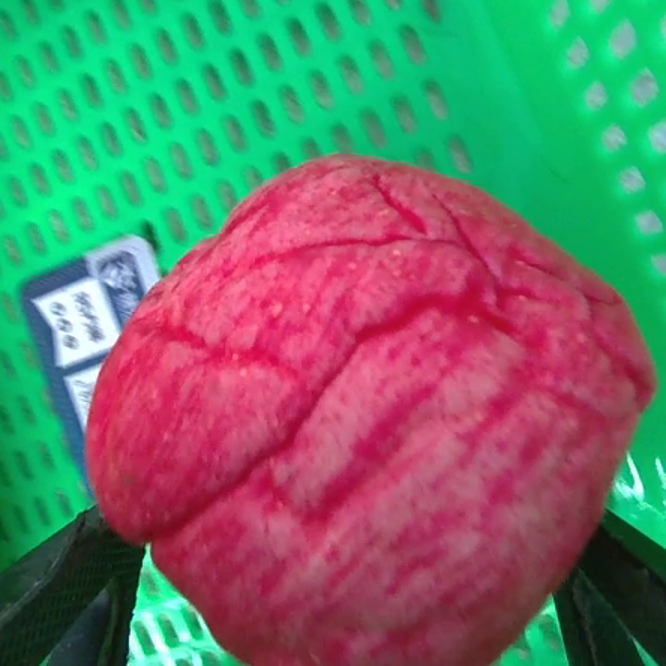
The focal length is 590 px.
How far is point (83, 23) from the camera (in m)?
0.126
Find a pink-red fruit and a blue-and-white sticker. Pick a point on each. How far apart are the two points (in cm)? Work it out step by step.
Pink-red fruit: pixel (357, 411), depth ≈ 6.4 cm
Blue-and-white sticker: pixel (87, 314), depth ≈ 13.2 cm
Difference in the image plane ≈ 5.9 cm
Depth difference = 13.2 - 6.4 = 6.8 cm
Total distance = √(difference in the image plane² + depth difference²) = √(5.9² + 6.8²) = 9.0 cm
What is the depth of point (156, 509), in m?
0.066
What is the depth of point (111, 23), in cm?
12.5
